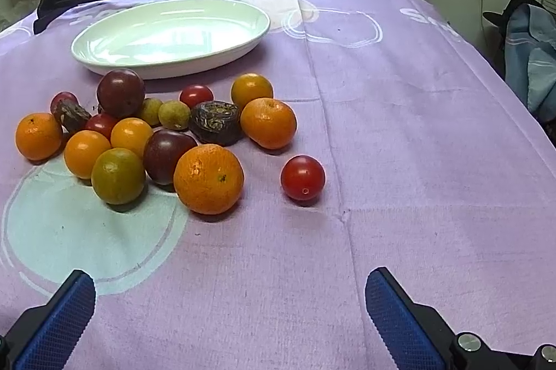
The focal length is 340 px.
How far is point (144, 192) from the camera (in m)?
0.240
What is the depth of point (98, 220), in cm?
22.1
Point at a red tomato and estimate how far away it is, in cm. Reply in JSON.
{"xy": [301, 173], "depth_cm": 21.5}
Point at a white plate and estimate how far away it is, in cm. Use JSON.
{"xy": [170, 37], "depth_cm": 43.4}
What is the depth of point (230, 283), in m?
0.185
